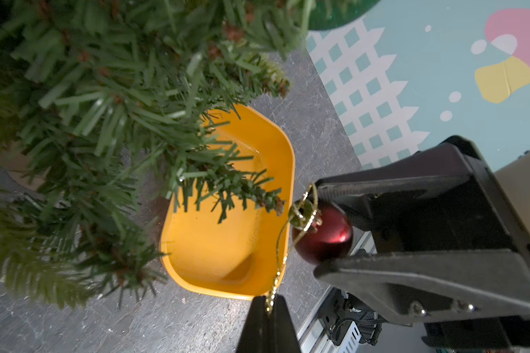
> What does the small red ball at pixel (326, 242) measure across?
19 mm.
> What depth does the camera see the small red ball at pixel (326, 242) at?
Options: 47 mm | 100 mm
100 mm
